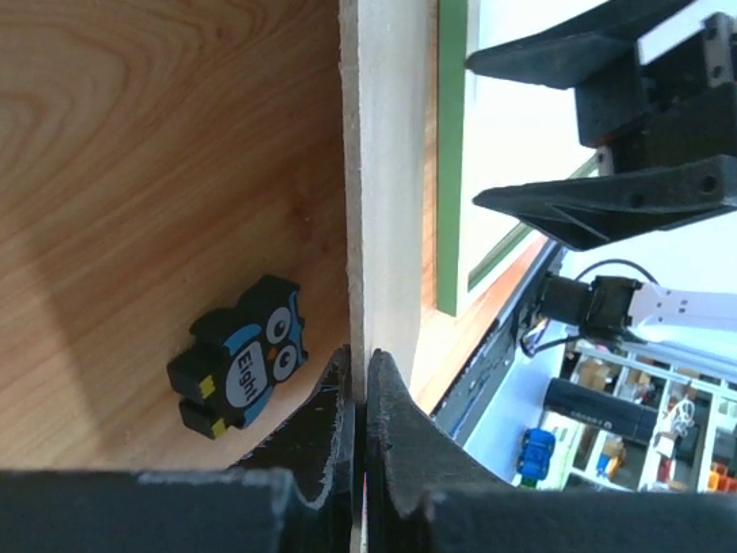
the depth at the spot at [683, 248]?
Somewhere near 100.9 cm.

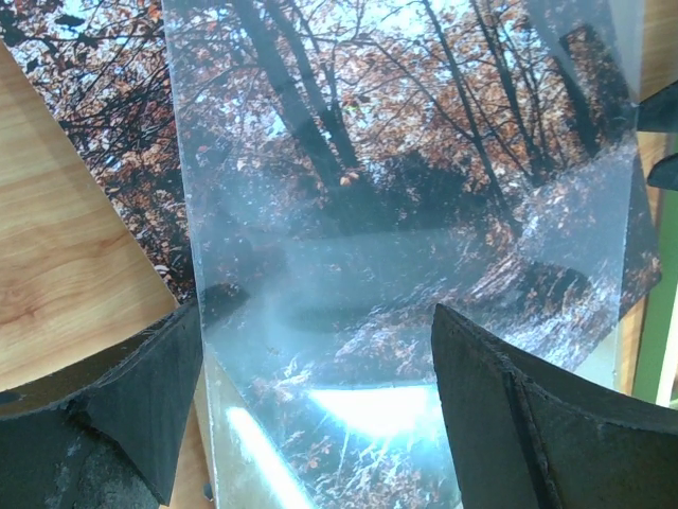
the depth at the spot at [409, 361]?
Somewhere near 22.9 cm.

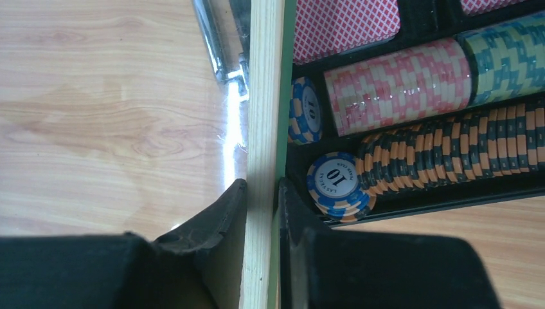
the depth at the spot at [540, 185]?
Somewhere near 15.0 cm.

